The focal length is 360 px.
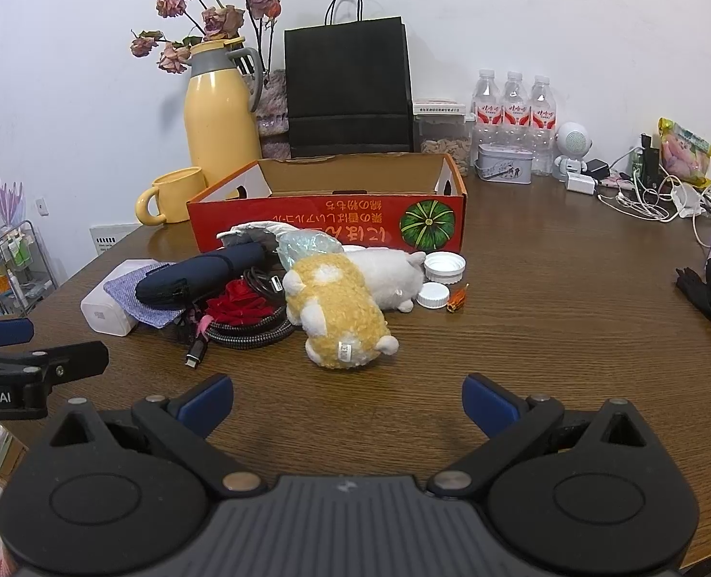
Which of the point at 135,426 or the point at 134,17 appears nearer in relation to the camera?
the point at 135,426

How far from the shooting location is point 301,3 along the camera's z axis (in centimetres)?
63.3

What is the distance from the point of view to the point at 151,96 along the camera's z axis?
0.823m

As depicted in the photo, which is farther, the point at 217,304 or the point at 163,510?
the point at 217,304

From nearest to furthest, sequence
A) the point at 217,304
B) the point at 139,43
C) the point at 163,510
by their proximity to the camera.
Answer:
the point at 163,510 → the point at 217,304 → the point at 139,43

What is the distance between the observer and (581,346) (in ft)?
0.831

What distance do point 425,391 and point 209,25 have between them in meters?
0.728

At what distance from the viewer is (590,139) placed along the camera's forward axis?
60.8cm

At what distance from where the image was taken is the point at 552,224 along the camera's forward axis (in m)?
0.464

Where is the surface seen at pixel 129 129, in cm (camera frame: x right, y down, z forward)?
(-71.3, -50.6, 89.4)

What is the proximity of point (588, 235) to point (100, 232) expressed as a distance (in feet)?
4.976

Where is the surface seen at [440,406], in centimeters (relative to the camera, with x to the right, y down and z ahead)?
(5.6, 7.7, 22.3)

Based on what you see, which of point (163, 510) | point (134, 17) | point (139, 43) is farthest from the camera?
point (134, 17)

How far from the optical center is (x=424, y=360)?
26.0cm

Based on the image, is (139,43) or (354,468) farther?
(139,43)

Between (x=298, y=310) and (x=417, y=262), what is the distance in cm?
10.7

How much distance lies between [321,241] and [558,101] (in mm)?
693

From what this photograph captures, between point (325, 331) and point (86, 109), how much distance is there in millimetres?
1298

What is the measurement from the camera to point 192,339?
0.286 m

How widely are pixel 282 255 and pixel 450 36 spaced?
653 millimetres

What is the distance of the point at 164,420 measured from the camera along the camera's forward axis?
74 millimetres

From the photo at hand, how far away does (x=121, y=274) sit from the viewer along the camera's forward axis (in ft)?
1.053

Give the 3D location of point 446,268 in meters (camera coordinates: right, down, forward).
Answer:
(0.087, -0.019, 0.338)
